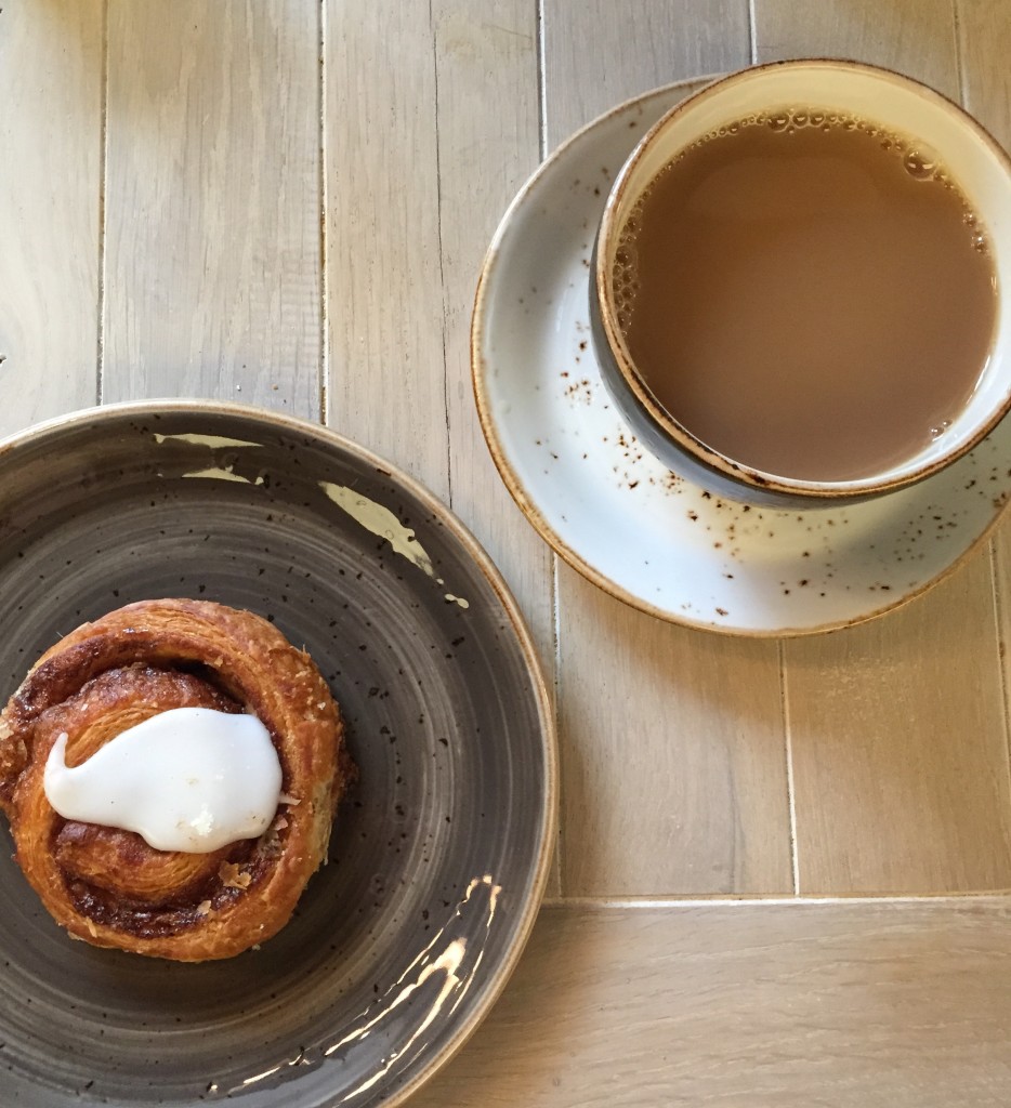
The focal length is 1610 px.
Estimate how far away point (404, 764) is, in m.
0.42
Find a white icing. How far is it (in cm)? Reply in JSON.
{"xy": [174, 781], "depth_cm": 39.1}
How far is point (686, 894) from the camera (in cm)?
43.6
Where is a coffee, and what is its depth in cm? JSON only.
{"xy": [806, 295], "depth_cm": 37.7}
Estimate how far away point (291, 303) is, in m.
0.45
